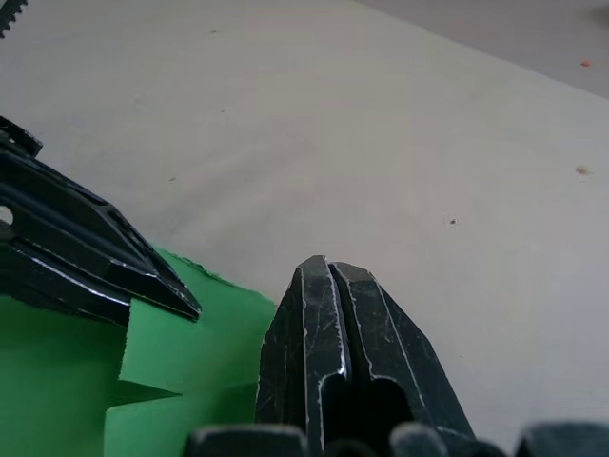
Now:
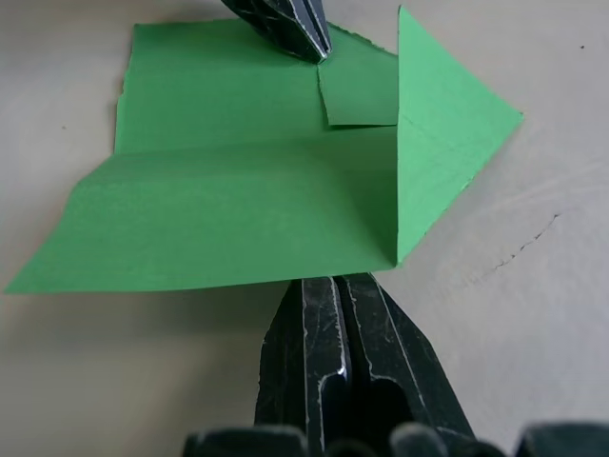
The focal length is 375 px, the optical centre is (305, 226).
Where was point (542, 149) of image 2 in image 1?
hidden
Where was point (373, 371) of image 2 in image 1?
on the gripper
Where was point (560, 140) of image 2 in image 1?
hidden
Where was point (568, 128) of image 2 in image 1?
hidden
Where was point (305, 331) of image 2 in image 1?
on the gripper
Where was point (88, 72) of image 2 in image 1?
out of view
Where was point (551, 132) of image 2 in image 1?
hidden
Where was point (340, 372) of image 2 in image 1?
on the gripper
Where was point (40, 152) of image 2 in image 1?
out of view
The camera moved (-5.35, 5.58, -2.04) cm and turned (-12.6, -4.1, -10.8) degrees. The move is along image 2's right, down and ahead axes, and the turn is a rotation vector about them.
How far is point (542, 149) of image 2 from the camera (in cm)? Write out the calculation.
Match in image 1: hidden, so can't triangulate
Depth by eye ~ 12.6 cm
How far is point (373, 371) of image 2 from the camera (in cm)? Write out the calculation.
Match in image 1: it moves with the camera, so can't triangulate
Depth by eye ~ 5.9 cm
